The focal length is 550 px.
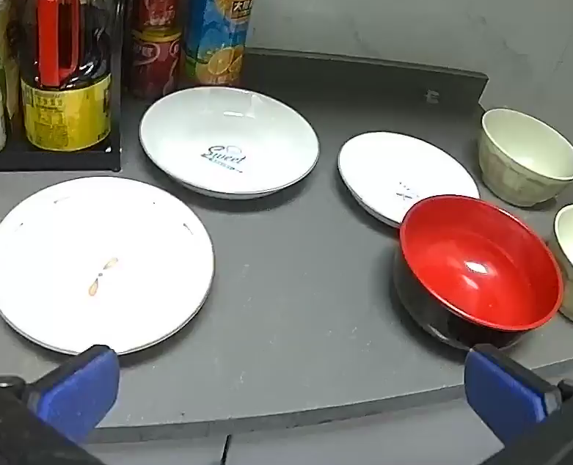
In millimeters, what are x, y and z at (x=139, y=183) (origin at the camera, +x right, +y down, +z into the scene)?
(-137, -45, 503)

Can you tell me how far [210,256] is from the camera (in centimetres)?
46.1

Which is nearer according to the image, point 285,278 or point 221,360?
point 221,360

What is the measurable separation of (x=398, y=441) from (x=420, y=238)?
20.3 centimetres

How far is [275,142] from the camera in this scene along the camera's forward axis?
62.2 centimetres

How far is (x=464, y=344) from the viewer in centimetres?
44.2

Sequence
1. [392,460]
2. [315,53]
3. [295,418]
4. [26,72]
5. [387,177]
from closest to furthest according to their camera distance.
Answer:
[295,418] < [26,72] < [392,460] < [387,177] < [315,53]

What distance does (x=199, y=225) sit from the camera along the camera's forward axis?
0.48m

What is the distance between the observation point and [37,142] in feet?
1.72

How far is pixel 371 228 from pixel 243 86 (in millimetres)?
281

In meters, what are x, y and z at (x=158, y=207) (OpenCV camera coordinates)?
(-0.117, -0.022, 0.495)

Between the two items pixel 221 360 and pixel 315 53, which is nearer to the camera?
pixel 221 360

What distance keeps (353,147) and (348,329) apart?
0.24 meters

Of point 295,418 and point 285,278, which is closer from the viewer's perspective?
point 295,418

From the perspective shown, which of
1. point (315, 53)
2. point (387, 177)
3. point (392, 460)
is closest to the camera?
point (392, 460)

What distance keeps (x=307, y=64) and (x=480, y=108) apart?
0.960 feet

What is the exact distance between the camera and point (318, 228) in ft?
1.81

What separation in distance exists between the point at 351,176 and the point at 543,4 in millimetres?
466

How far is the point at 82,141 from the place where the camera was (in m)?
0.53

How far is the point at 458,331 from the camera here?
0.43 m

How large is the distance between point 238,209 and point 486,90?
0.52 meters

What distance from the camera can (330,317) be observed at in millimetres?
471

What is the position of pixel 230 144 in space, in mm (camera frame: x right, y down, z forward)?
(-63, -98, 615)
